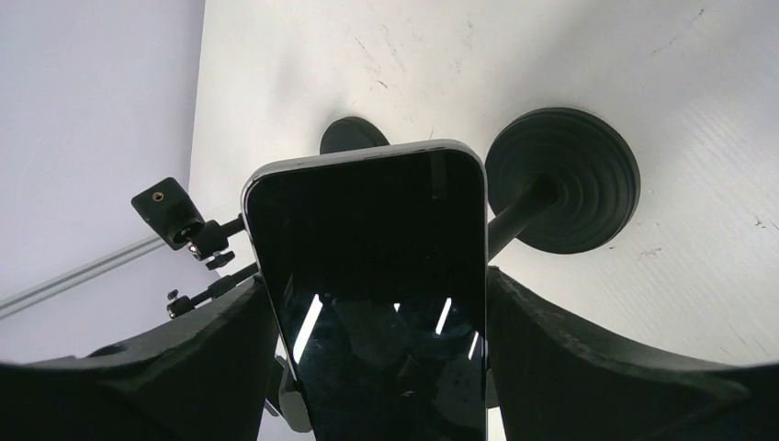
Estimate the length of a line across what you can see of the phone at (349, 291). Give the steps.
Actual size ≈ 6.4 cm
Endpoints: (268, 293), (485, 290)
Size in pixels = √((485 - 268)² + (293 - 290)²) = 217 px
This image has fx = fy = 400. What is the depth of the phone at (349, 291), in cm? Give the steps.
Depth = focal length · actual size / size in pixels = 400 · 6.4 / 217 = 11.8 cm
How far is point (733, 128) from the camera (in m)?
0.22
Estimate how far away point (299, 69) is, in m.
0.45
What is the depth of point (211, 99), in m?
0.63
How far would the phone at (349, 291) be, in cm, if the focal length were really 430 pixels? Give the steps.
Depth = focal length · actual size / size in pixels = 430 · 6.4 / 217 = 12.7 cm
